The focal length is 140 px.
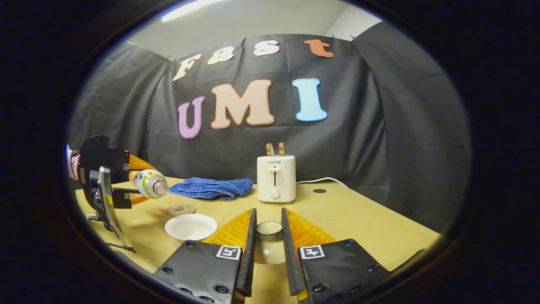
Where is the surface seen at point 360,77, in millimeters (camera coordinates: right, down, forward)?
(521, -508, 531)

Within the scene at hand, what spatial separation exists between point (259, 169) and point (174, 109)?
3.003ft

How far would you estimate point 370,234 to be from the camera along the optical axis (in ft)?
0.544

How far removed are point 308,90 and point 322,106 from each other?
0.140 m

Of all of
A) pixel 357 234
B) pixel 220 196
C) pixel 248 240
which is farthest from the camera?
pixel 220 196

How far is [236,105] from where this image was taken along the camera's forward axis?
2.403 ft

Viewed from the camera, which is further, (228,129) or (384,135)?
(228,129)

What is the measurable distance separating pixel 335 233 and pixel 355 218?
8.5 centimetres

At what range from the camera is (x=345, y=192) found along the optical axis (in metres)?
0.463

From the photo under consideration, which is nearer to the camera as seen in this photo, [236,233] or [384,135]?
[236,233]

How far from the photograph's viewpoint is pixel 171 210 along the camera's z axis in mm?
287

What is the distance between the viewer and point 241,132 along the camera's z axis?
29.21 inches

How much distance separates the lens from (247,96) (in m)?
0.732

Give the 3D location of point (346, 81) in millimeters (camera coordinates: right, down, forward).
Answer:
(431, -475, 576)

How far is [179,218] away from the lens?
0.570 feet

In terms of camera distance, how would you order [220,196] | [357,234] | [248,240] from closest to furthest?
[248,240]
[357,234]
[220,196]

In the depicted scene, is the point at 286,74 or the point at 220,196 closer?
the point at 220,196

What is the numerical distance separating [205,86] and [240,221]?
996 millimetres

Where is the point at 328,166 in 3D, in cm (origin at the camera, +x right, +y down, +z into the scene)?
(29.0, 6.5, 63.7)

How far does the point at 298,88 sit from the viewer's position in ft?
2.213

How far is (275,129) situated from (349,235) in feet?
2.102

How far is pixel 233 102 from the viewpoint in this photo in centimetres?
73.2

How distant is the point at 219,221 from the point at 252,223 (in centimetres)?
24.0
